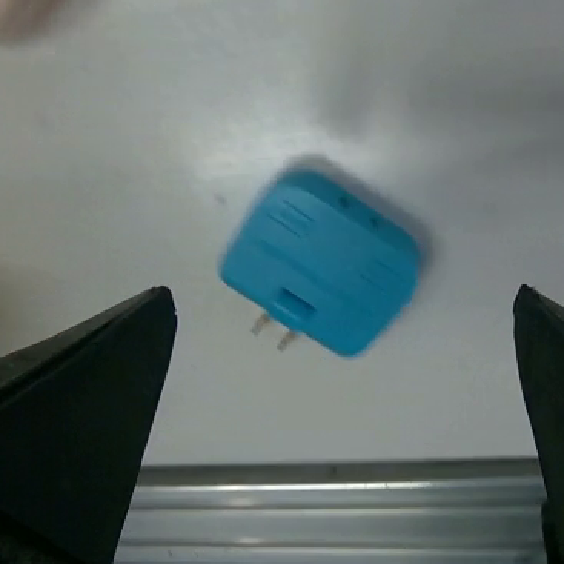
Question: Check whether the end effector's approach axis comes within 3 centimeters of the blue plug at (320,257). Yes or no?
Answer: No.

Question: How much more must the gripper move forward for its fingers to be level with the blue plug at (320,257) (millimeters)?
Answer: 47 millimeters.

